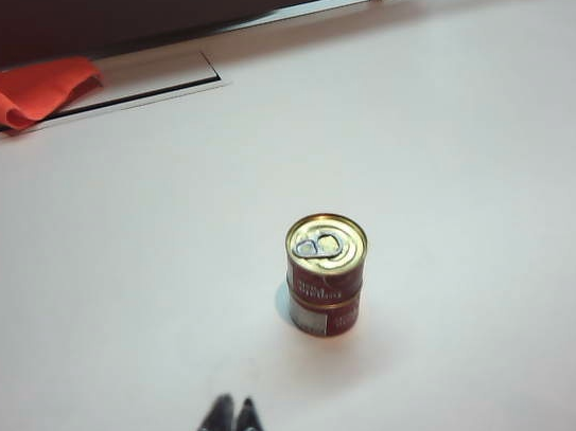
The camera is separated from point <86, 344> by 351 millimetres.
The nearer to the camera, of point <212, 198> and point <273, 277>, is point <273, 277>.
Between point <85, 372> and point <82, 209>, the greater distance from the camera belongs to point <82, 209>.
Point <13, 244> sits 430 millimetres from the camera.
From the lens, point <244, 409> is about 311 millimetres away.
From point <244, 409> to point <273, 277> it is 111 millimetres.
